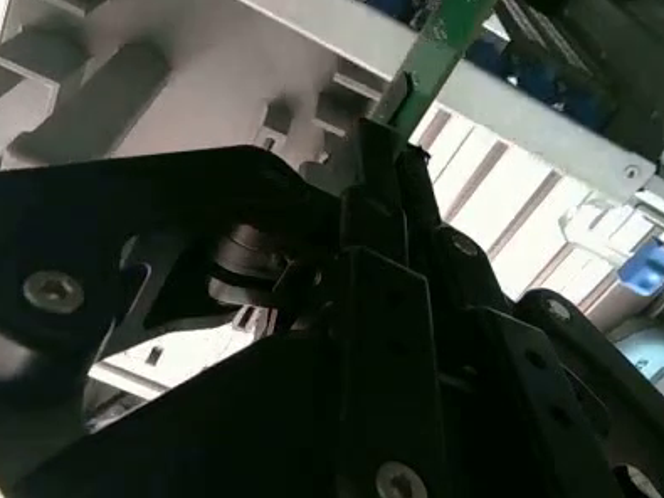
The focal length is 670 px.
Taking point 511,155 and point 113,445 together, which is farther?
point 511,155

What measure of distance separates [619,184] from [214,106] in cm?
23.9

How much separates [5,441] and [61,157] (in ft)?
0.668

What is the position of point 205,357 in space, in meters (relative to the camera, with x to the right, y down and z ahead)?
(-0.093, 0.080, 0.502)

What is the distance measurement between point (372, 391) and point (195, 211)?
41 mm

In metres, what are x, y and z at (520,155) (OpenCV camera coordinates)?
(0.111, -0.055, 0.390)

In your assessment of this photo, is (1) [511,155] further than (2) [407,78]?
Yes

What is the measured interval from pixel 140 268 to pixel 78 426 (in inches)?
1.06

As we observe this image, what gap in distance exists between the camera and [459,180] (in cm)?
40.2

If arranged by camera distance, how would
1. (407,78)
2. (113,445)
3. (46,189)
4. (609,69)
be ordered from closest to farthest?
(113,445)
(46,189)
(407,78)
(609,69)

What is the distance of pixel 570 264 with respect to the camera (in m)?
0.433

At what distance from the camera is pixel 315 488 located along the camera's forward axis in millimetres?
71

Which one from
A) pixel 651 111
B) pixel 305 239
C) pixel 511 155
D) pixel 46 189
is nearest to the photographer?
pixel 46 189

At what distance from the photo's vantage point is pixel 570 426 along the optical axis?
0.085 m

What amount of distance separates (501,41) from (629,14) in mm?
73

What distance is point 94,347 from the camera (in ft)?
0.240

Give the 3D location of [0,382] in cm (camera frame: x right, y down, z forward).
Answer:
(-3.5, 1.4, 7.2)

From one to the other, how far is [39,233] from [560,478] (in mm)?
67

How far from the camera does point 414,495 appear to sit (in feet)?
0.223

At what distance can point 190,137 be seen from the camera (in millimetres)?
387

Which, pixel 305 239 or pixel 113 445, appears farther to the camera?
pixel 305 239

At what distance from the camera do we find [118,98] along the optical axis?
31.0 centimetres

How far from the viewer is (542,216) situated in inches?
16.24
